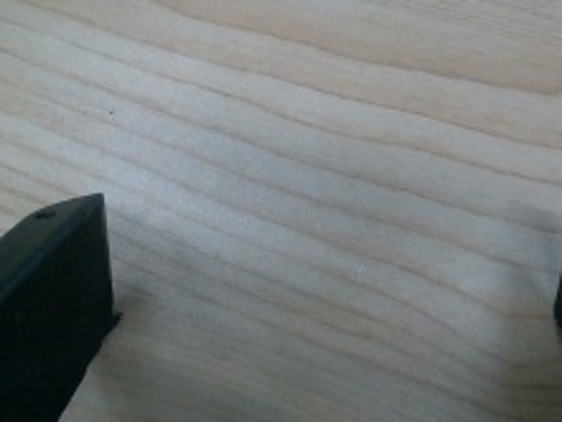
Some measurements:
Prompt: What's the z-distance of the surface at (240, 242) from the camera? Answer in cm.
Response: 10.7 cm

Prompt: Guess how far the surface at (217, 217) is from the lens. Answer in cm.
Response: 10.9 cm

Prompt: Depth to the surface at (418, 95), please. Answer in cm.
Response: 12.3 cm

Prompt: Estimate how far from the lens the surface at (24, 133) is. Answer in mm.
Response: 119 mm

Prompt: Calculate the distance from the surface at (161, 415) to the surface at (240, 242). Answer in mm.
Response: 34 mm

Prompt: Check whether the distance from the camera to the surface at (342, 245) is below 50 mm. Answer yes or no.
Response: no

